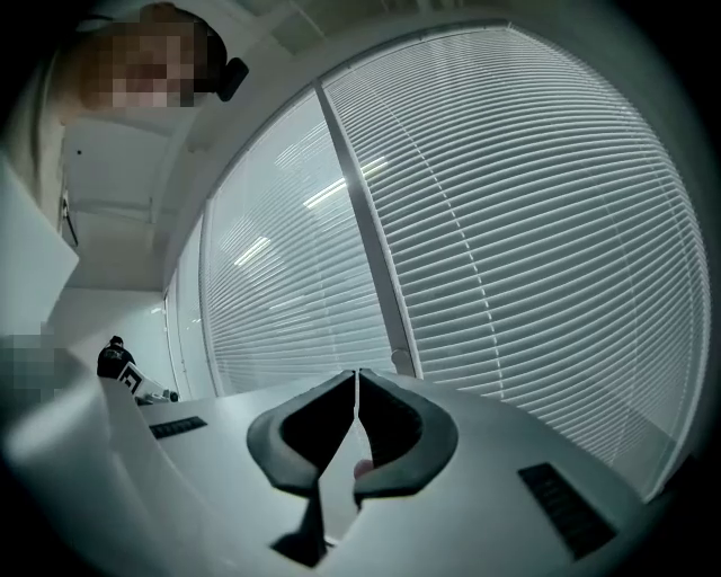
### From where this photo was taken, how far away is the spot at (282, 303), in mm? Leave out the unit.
476

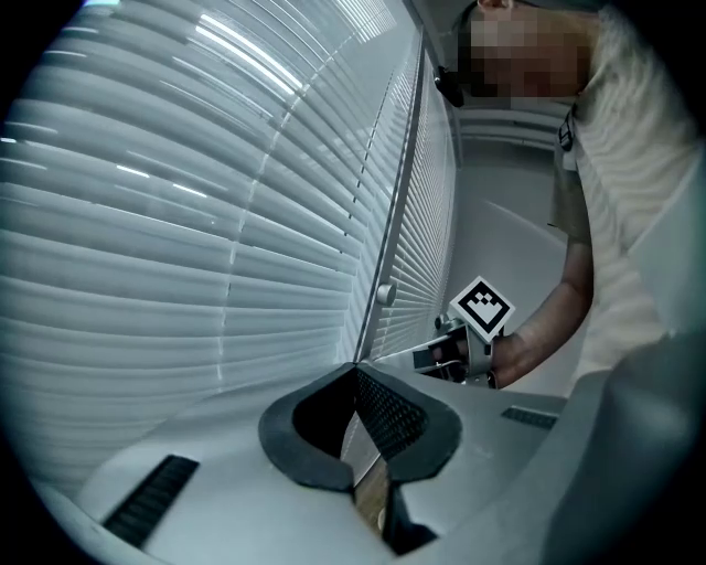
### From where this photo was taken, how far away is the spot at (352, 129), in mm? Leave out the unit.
210

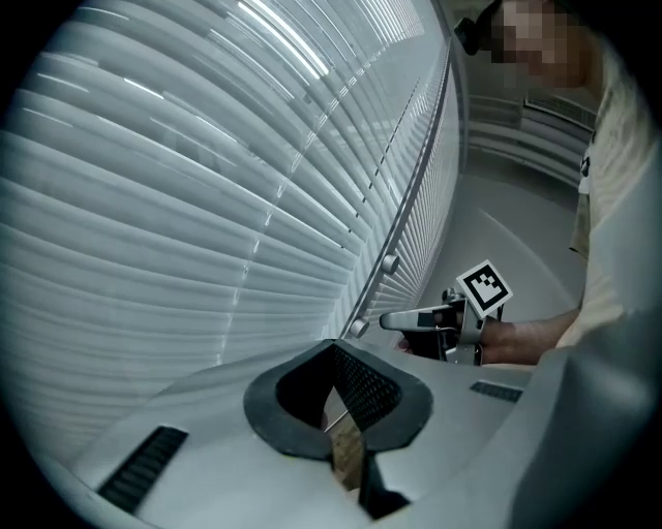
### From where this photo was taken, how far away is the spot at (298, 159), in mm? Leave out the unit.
133

